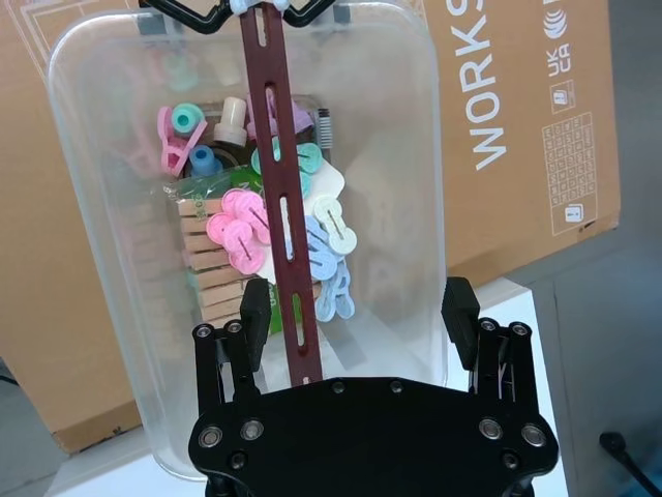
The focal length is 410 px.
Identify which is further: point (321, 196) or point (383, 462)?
point (321, 196)

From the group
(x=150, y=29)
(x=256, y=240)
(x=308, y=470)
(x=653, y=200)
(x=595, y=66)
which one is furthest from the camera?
(x=653, y=200)

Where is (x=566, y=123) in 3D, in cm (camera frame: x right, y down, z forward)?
(25.2, -13.3, 42.8)

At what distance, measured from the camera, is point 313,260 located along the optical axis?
1.127 feet

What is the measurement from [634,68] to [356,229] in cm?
109.6

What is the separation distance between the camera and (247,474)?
0.327ft

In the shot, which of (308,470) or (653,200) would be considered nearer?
(308,470)

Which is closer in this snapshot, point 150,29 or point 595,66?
point 150,29

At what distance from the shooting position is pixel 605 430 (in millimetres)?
1273

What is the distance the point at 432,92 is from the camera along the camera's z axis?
0.23 meters

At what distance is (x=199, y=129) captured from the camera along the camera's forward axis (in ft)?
1.02

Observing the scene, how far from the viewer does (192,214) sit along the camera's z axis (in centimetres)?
32.5

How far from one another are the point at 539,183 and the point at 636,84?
91.3 centimetres

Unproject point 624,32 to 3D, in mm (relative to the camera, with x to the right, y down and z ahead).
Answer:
(741, -543, 1010)

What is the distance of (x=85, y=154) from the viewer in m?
0.20

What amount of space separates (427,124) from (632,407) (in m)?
1.50

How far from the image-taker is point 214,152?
33.4 cm

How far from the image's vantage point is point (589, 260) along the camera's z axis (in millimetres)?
1107

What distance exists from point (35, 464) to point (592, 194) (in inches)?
45.77

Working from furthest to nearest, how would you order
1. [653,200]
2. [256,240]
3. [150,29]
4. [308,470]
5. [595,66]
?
[653,200] → [595,66] → [256,240] → [150,29] → [308,470]

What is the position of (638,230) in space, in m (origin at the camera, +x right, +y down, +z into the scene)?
(0.872, -0.053, 1.132)

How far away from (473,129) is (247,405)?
37.0 cm

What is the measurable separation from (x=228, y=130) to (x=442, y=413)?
281 millimetres
